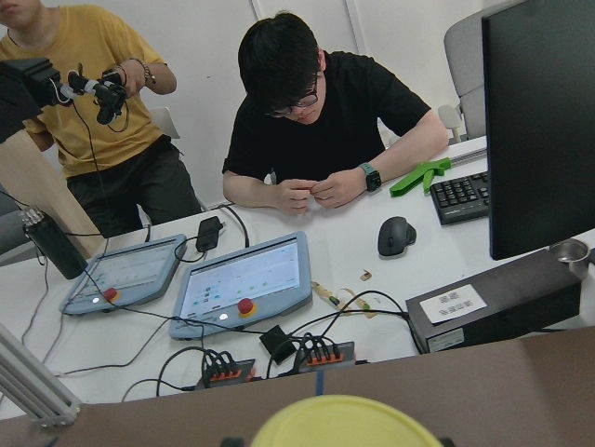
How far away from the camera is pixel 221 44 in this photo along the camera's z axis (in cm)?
217.0

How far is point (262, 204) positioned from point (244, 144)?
190 mm

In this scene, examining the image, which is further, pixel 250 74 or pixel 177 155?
pixel 177 155

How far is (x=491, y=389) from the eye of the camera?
0.47m

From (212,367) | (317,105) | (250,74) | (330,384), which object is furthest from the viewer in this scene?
(317,105)

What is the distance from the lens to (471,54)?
1.55m

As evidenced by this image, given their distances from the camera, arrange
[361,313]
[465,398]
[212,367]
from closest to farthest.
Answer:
[465,398]
[212,367]
[361,313]

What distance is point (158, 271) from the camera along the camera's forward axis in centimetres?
104.0

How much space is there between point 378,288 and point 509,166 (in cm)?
37.4

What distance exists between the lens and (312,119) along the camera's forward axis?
1.12 meters

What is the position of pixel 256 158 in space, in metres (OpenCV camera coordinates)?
(-0.120, -0.179, 1.217)

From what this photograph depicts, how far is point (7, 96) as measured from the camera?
995 millimetres

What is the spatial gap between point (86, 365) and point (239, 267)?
1.219 feet

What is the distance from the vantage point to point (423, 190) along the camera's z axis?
990 mm

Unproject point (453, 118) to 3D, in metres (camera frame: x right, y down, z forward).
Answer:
(0.542, -0.362, 1.507)

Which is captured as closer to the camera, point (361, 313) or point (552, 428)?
point (552, 428)

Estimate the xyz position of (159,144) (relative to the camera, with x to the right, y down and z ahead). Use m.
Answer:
(-0.520, -0.289, 1.609)

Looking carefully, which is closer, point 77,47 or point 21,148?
point 21,148

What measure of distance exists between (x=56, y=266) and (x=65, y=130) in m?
0.55

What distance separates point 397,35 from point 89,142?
152.4 cm

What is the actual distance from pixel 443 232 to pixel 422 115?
38.1cm

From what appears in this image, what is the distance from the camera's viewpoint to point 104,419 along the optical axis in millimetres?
616

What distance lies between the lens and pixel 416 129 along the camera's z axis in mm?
1078
